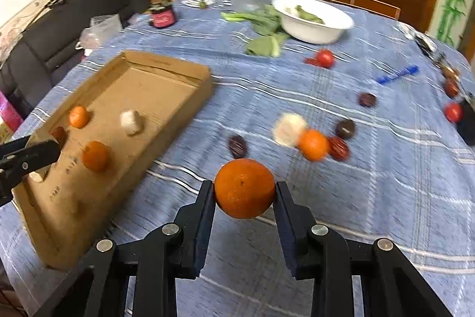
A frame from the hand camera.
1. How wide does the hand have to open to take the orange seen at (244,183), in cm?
About 3.1 cm.
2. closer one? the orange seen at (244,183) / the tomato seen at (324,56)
The orange.
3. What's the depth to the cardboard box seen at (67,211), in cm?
About 17.6 cm.
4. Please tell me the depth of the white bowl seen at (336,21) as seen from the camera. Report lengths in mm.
About 368 mm.
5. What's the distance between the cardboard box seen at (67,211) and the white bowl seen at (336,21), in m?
About 0.518 m.
